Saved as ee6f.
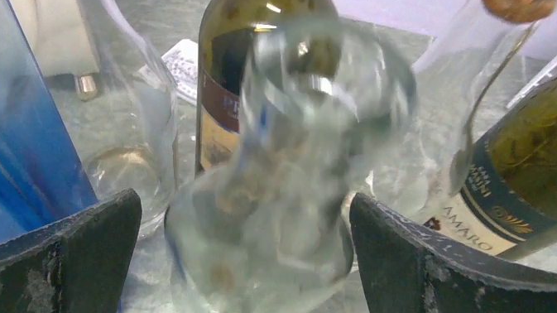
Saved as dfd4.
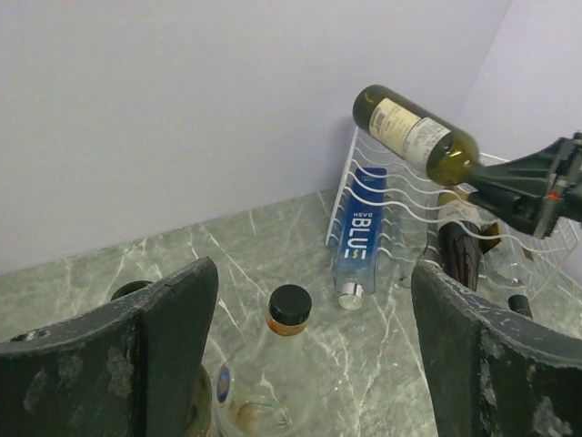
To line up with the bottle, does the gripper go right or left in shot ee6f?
right

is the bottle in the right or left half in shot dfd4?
right

